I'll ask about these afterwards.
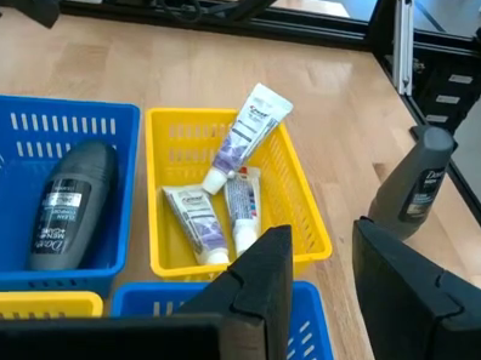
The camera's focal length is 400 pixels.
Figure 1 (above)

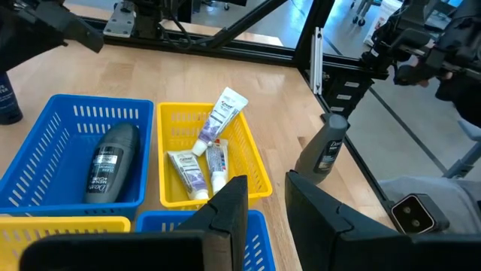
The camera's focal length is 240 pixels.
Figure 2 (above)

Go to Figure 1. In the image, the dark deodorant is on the left.
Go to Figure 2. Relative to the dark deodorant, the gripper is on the right.
